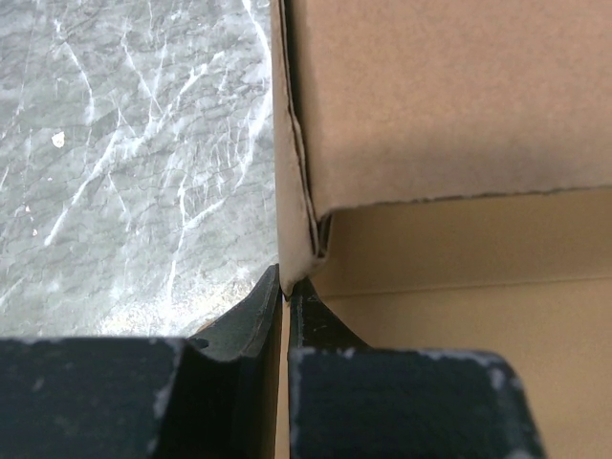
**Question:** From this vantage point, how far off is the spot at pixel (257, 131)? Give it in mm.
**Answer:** 246 millimeters

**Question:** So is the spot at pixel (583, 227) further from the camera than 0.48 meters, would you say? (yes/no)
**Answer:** no

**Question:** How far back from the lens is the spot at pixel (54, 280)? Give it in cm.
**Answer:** 22.0 centimeters

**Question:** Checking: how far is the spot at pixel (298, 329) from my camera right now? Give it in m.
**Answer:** 0.087 meters

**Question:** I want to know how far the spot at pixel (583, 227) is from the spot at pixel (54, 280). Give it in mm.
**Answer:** 322 millimeters

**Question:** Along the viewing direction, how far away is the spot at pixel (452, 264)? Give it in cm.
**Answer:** 23.1 centimeters

